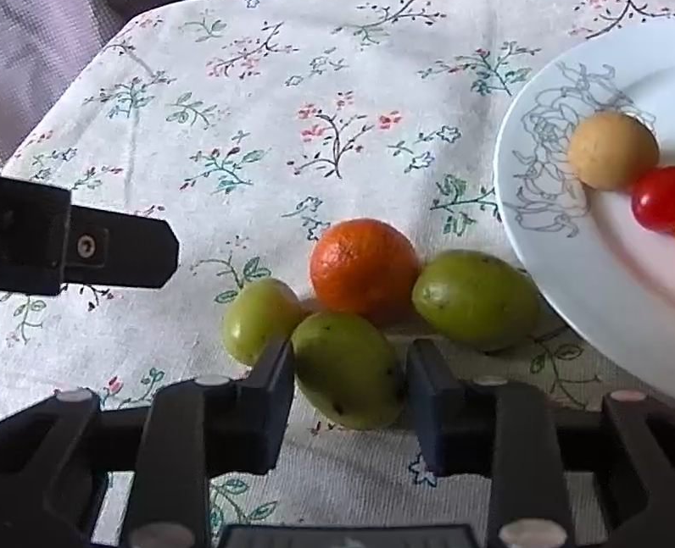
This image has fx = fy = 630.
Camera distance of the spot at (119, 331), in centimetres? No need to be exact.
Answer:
22 cm
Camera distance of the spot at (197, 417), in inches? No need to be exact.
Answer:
3 in
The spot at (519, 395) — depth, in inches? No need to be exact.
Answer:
4 in
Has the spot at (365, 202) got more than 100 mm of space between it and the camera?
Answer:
yes
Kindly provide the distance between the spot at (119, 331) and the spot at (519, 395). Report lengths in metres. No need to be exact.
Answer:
0.17 m
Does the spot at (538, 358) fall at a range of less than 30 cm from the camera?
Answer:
yes
